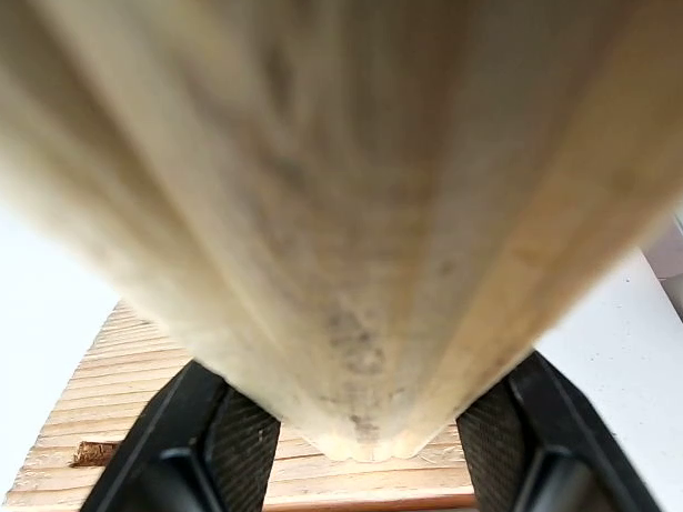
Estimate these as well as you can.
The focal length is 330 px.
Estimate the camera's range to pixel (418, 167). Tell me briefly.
I'd estimate 39 millimetres.
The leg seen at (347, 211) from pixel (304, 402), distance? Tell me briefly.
About 44 millimetres, straight-line.
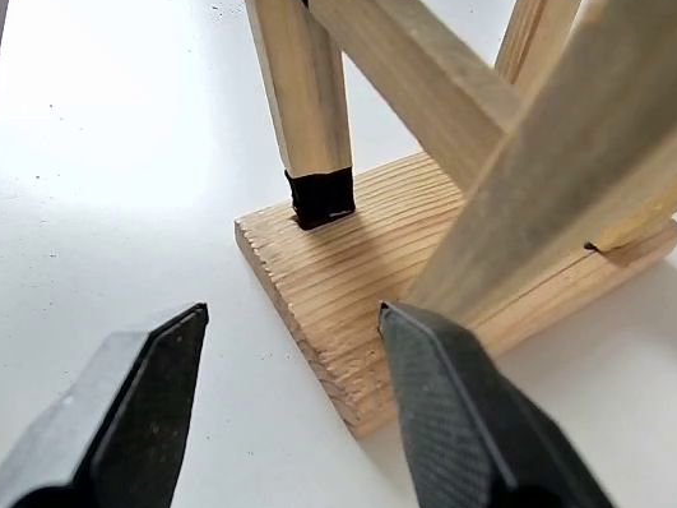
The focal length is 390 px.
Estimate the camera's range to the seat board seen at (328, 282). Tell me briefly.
I'd estimate 191 millimetres.
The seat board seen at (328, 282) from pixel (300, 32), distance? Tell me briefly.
About 104 millimetres, straight-line.
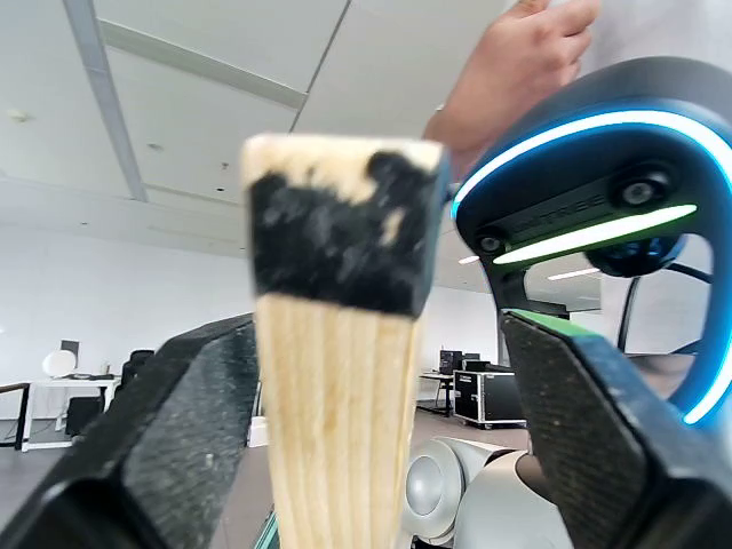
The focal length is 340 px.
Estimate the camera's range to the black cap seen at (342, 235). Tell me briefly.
I'd estimate 62 millimetres.
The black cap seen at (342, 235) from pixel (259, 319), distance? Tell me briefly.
About 24 millimetres, straight-line.
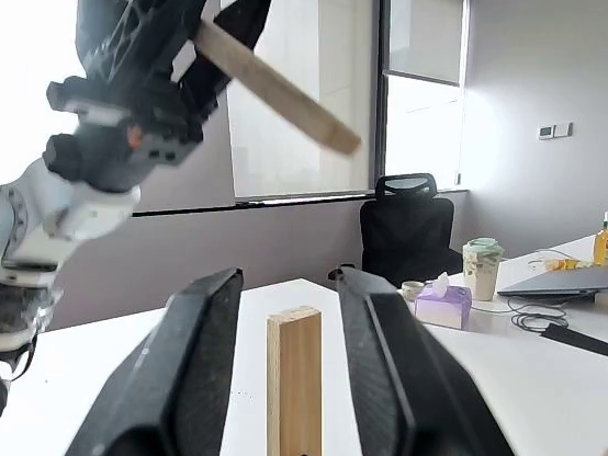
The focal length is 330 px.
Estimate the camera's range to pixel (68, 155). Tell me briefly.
I'd estimate 219 millimetres.
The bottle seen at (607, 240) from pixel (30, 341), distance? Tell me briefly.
About 1316 millimetres, straight-line.
